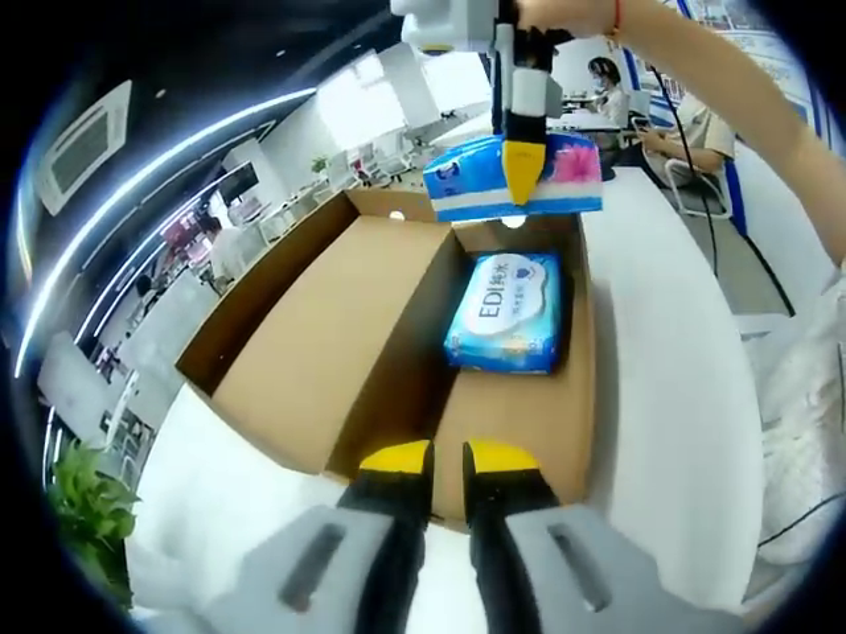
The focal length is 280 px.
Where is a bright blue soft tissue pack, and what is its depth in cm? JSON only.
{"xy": [504, 330], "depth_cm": 23.2}
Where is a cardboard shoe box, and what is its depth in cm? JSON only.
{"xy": [319, 357], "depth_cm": 20.8}
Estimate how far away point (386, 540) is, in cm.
5.2
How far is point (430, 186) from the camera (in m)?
0.198
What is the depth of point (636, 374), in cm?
20.9
